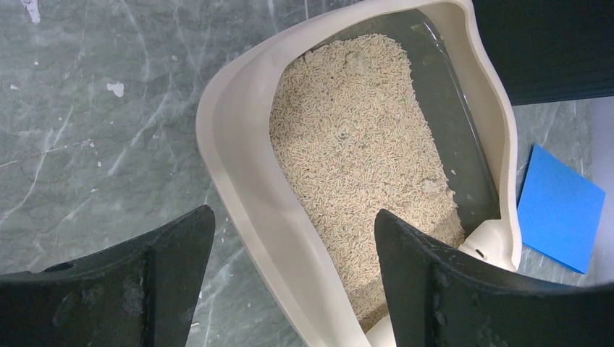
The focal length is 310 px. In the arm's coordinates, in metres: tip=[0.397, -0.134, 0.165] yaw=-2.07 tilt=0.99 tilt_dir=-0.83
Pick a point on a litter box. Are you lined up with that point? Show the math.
Litter box: pixel (461, 97)
Going straight down, the gripper lands at: (234, 198)
Gap right in the picture ≈ 0.237 m
Gap up in the picture ≈ 0.109 m
Picture right, in the arm's axes = (cos(yaw), sin(yaw)) = (cos(-2.07), sin(-2.07)) = (-0.479, -0.878)
Picture up, in the arm's axes = (-sin(yaw), cos(yaw)) = (0.878, -0.479)
Move = gap right * picture right + gap up * picture up = 0.237 * (-0.479, -0.878) + 0.109 * (0.878, -0.479) = (-0.018, -0.260) m
New position = tip + move = (0.397, -0.134) + (-0.018, -0.260) = (0.379, -0.394) m
Distance to move = sqrt((-0.018)^2 + (-0.260)^2) = 0.261 m
Lined up (within 0.02 m)? 0.261 >= 0.02, so no
